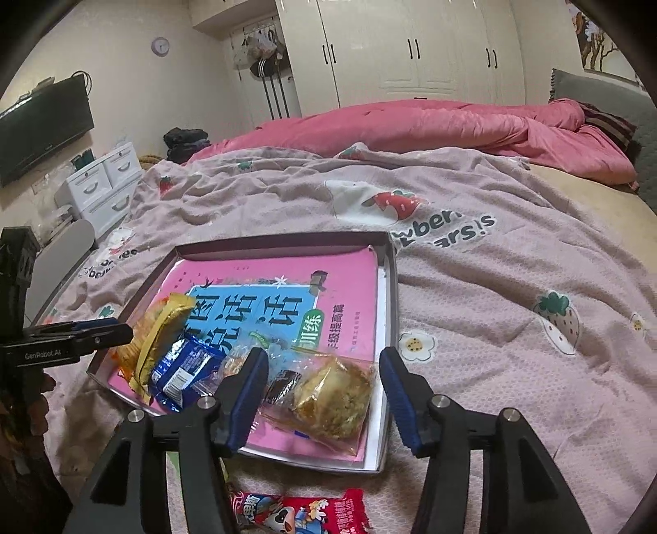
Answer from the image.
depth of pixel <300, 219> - 36.0 cm.
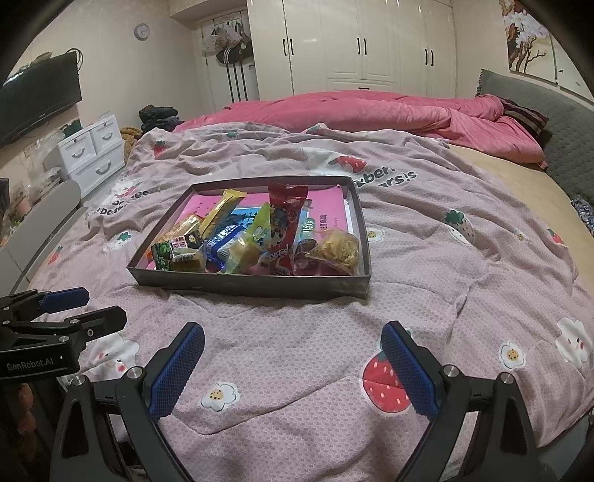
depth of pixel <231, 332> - 21.1 cm.
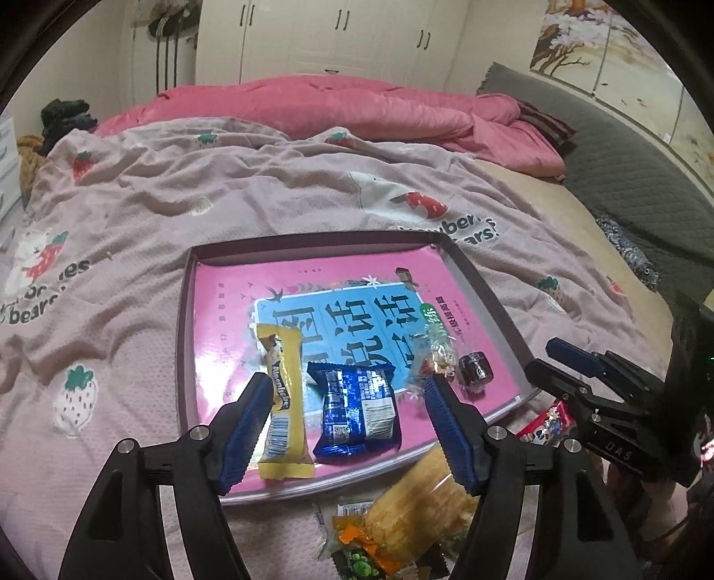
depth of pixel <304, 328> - 23.6 cm.
